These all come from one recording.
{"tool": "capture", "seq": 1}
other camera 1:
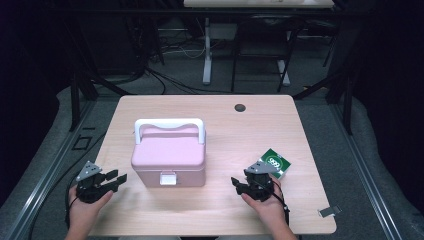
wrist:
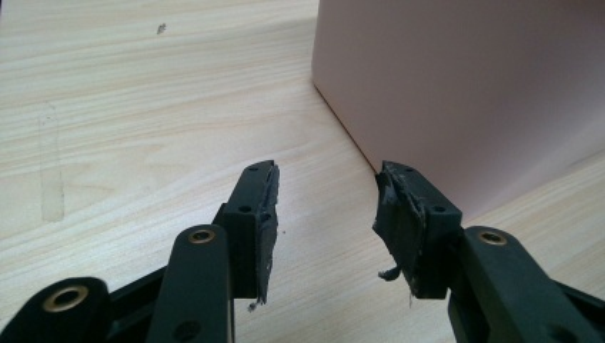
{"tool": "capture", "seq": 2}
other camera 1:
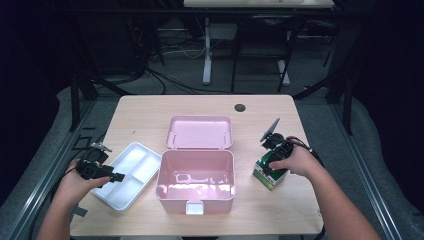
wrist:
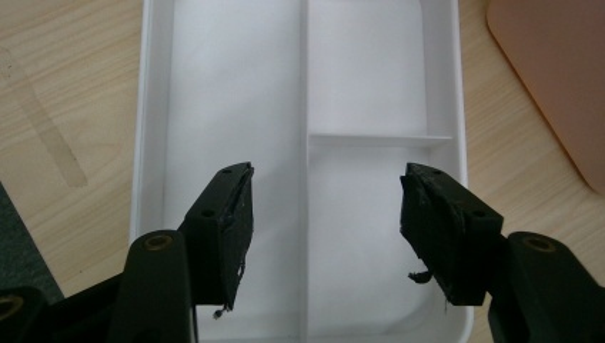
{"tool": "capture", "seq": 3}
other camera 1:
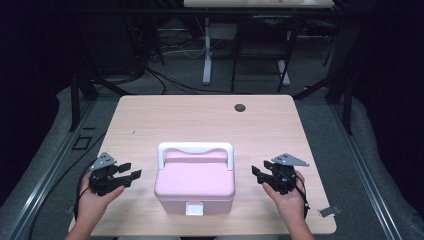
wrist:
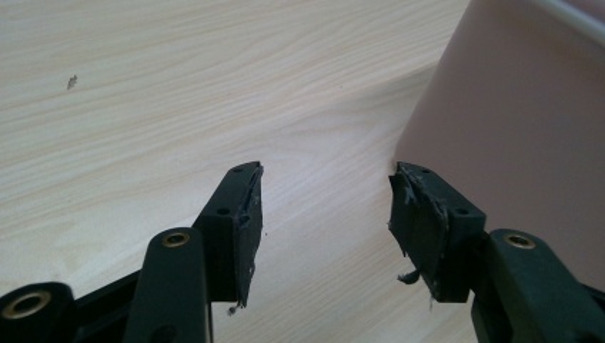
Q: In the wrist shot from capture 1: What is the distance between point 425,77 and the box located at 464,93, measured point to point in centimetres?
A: 1.6 centimetres
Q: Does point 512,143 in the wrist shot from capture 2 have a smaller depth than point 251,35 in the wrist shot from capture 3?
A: yes
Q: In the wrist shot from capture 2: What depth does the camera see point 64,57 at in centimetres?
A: 16.6 centimetres
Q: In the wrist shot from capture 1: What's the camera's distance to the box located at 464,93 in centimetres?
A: 11.3 centimetres
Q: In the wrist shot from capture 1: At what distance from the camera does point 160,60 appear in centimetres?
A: 22.8 centimetres
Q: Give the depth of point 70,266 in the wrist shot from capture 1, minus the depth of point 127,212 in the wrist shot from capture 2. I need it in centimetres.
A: -2.3 centimetres
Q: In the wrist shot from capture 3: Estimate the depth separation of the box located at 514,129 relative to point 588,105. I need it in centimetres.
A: 2.8 centimetres
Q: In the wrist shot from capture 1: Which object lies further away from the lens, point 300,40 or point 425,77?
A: point 300,40
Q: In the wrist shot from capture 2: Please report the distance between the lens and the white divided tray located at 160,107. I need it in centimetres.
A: 16.4 centimetres
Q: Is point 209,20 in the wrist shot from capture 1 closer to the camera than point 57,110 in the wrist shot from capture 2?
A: no
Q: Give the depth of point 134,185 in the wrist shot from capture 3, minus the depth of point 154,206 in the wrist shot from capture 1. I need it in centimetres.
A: 3.3 centimetres
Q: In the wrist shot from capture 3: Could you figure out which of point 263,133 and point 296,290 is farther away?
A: point 263,133
